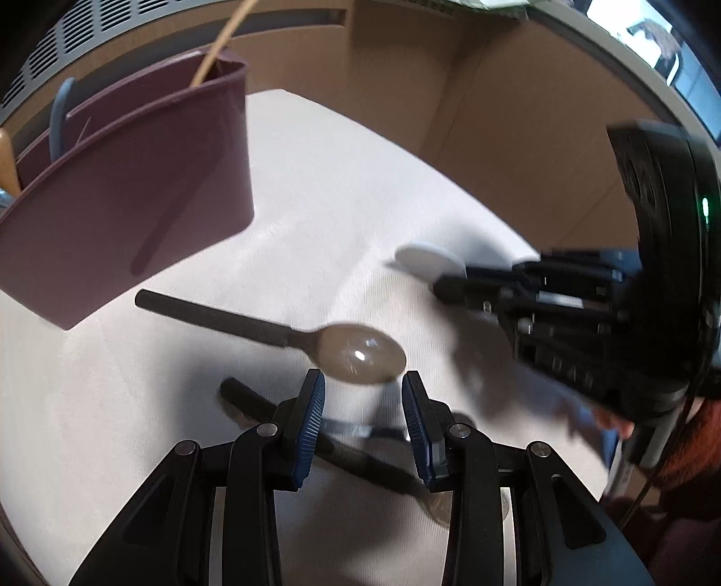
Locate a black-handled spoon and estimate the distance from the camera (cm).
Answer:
(365, 354), 13.5 cm

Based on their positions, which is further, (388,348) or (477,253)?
(477,253)

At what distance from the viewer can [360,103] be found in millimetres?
391

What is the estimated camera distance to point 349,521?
0.343 feet

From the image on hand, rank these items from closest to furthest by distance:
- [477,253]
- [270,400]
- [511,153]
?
[270,400] < [477,253] < [511,153]

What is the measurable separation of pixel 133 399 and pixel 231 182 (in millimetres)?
129

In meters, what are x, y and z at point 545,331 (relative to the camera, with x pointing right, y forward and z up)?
(0.082, 0.104, -0.012)

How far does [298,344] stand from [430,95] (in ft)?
2.17

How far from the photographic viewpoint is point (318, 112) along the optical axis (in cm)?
24.2

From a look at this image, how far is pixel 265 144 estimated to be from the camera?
0.20 m

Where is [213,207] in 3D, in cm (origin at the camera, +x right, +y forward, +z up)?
(-7.8, 12.6, 5.2)

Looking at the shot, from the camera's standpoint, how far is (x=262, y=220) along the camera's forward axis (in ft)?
0.55

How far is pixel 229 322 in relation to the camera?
0.445 feet

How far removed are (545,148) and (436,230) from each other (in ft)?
1.85

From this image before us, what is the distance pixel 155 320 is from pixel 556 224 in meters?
0.80

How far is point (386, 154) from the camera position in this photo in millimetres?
223

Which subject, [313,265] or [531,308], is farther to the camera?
[313,265]

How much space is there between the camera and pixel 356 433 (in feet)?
0.41
